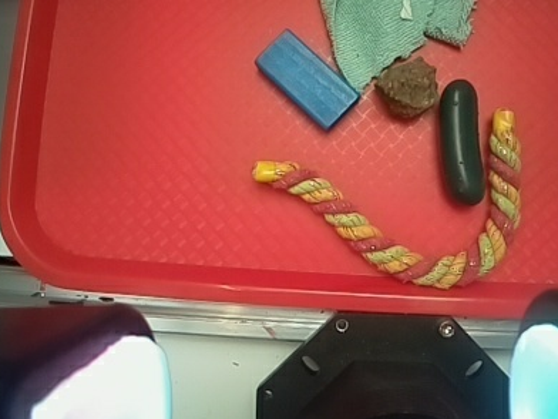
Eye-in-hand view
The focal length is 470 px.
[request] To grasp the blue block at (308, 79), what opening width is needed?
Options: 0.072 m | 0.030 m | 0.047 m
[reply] 0.030 m
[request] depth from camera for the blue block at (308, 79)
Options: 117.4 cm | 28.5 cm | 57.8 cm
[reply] 28.5 cm
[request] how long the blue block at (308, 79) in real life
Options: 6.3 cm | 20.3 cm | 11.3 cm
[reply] 6.3 cm
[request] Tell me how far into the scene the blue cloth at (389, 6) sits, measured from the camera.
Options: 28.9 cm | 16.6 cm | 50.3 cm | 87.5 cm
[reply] 28.9 cm
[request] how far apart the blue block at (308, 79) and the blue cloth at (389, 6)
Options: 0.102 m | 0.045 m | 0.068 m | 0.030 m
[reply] 0.068 m
